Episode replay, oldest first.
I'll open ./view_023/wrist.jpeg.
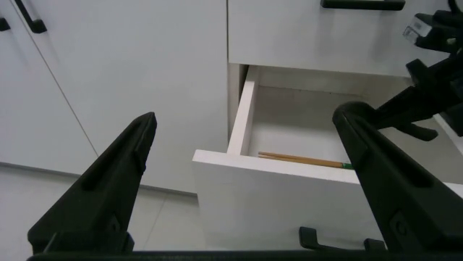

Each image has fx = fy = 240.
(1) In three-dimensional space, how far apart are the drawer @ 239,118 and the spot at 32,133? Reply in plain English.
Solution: About 59.8 centimetres, straight-line.
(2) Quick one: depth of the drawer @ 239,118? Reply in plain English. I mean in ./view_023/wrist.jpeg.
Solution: Roughly 38.1 centimetres.
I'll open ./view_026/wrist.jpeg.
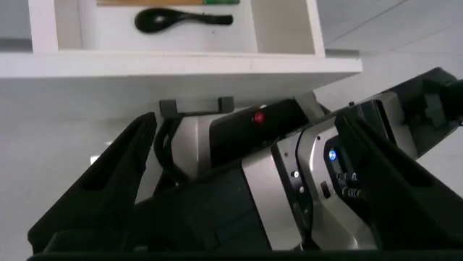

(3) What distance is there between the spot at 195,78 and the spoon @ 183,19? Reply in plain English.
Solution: I get 20.0 centimetres.
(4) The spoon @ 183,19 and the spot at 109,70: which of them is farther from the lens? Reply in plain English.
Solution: The spoon @ 183,19, it's more distant.
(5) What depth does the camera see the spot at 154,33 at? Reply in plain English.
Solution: I'd say 36.2 centimetres.
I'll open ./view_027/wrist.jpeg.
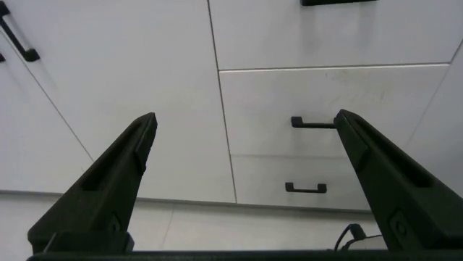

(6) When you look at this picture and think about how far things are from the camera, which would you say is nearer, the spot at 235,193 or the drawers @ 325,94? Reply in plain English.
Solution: Pretty sure it's the drawers @ 325,94.
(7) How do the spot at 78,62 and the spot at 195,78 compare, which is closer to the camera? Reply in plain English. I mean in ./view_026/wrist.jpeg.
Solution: Pretty sure it's the spot at 78,62.
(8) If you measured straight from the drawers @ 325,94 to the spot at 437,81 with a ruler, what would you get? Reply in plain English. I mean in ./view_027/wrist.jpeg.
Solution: I'd say 17.5 centimetres.
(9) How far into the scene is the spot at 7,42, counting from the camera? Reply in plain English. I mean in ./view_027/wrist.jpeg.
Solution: About 42.1 centimetres from the camera.
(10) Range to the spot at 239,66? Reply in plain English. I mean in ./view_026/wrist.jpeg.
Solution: 22.1 centimetres or so.
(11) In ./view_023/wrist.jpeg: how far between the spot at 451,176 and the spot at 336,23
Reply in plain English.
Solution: My estimate is 26.9 centimetres.
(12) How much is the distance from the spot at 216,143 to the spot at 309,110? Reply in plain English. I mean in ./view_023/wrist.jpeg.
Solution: Just about 24.9 centimetres.
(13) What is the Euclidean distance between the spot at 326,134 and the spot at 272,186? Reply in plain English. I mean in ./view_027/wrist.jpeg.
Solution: ~20.3 centimetres
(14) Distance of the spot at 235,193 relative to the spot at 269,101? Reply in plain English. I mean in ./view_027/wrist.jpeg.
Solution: About 30.2 centimetres apart.
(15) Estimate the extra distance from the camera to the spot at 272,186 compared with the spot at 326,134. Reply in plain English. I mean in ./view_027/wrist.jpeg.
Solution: Something like 12.5 centimetres.
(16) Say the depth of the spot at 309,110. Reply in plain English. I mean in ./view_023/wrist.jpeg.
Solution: 58.5 centimetres, roughly.
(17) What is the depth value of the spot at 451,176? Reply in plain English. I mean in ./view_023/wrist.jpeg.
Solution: Roughly 32.8 centimetres from the viewpoint.
